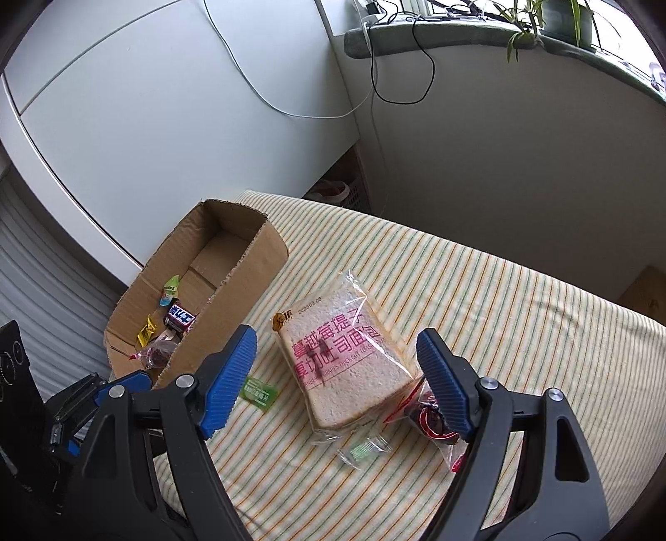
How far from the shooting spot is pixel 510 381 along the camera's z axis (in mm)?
156

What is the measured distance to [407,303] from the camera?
0.23 m

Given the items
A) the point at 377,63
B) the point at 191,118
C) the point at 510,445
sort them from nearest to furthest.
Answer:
the point at 510,445, the point at 191,118, the point at 377,63

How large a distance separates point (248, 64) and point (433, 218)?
64.3cm

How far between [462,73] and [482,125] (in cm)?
11.9

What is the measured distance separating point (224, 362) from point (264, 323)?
185mm

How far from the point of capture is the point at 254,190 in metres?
0.47

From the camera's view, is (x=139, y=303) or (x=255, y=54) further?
(x=255, y=54)

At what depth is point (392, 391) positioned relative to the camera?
0.16m

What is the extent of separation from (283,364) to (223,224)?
0.776 feet

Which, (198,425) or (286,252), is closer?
(198,425)

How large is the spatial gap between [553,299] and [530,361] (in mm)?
67

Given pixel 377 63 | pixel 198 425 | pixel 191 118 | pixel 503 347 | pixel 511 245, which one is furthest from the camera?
pixel 511 245

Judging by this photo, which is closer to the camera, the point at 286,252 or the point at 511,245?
the point at 286,252

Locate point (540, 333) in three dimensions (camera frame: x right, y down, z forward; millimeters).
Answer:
(182, 61, 166)

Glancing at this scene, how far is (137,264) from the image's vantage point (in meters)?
0.32

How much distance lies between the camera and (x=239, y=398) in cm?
21.3

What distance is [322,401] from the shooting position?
0.17m

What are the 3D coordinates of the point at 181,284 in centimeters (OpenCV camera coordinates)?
(-22.7, 3.2, 33.4)

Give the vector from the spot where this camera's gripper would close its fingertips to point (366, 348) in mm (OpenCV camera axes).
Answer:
(22, 23, 43)

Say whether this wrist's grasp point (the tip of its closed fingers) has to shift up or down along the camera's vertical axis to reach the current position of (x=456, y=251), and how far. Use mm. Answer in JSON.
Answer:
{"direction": "up", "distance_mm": 48}

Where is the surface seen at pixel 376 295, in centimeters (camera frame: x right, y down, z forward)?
(4.0, 3.0, 24.1)

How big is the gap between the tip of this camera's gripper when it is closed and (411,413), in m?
0.09

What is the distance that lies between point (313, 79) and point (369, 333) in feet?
1.81

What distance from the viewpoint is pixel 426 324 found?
21.0 centimetres

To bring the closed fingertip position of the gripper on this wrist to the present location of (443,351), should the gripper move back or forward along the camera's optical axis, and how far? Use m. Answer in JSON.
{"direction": "back", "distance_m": 0.042}

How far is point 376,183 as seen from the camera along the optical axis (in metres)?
0.77
